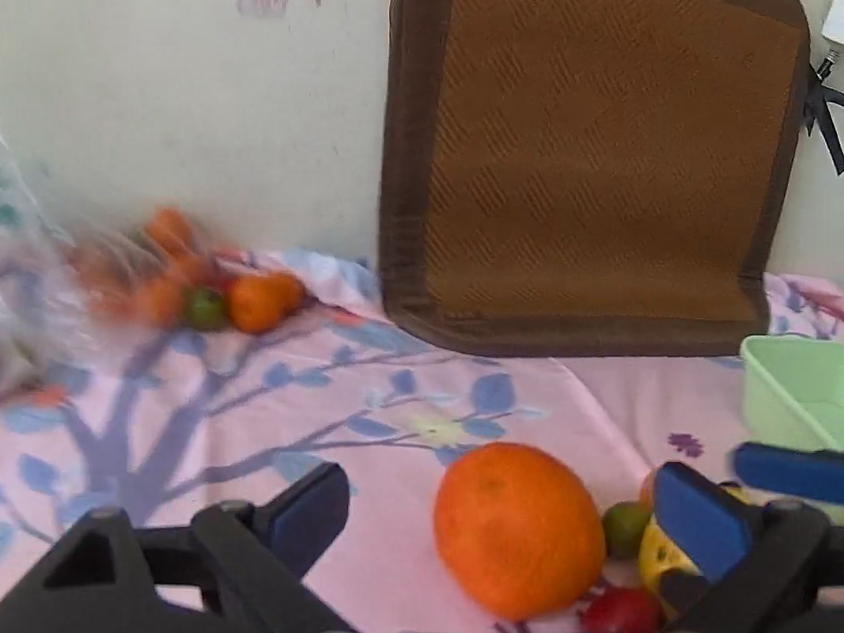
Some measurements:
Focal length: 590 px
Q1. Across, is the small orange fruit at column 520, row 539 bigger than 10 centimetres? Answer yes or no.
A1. no

